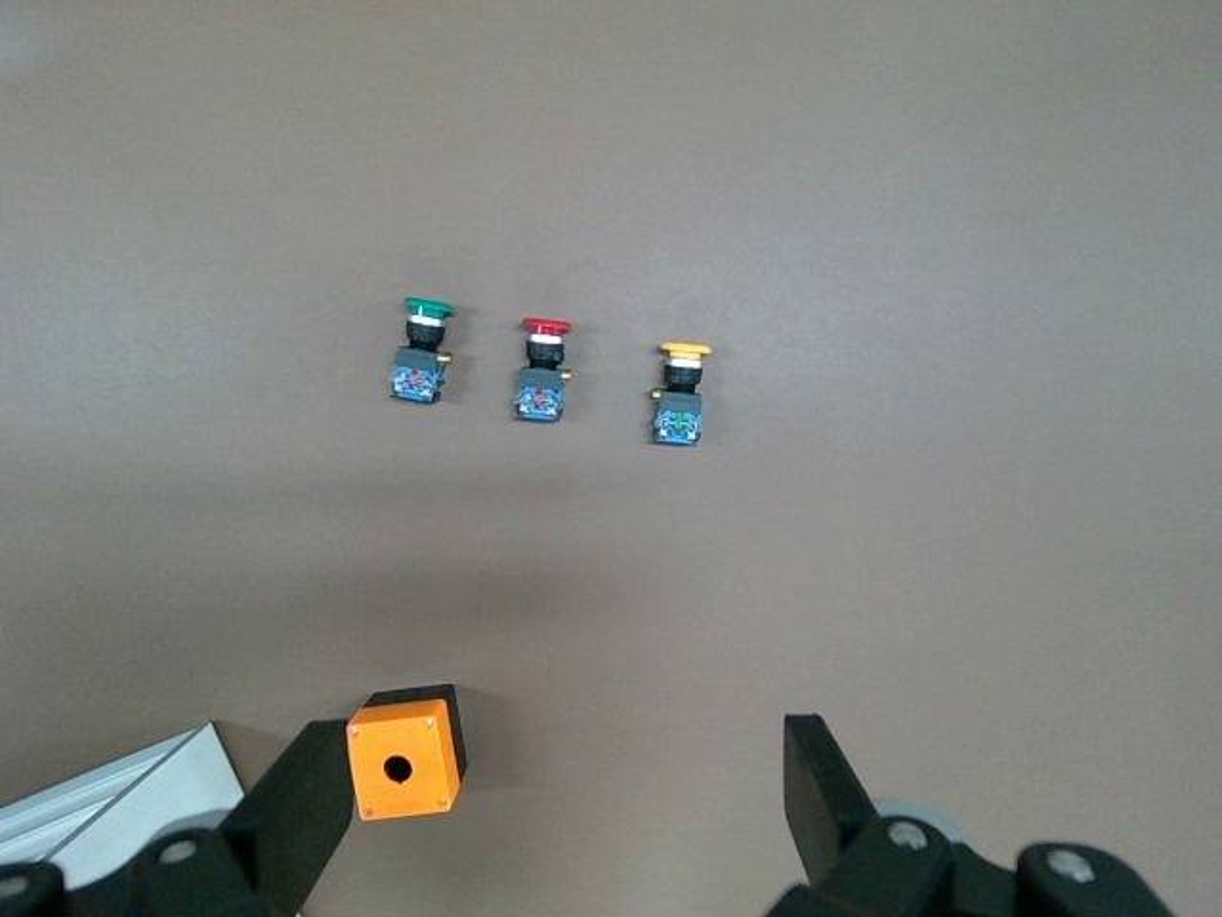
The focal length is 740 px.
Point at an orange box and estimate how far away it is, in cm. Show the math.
Pixel: (405, 736)
Opposite edges: (399, 689), (413, 815)
Apparent size = √((413 - 399)² + (815 - 689)²) = 127 px
Actual size ≈ 9.7 cm
Depth = focal length × actual size / apparent size = 740 × 9.7 / 127 = 56.5 cm
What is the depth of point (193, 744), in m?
0.581
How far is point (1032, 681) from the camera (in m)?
0.605
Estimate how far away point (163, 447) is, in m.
0.600
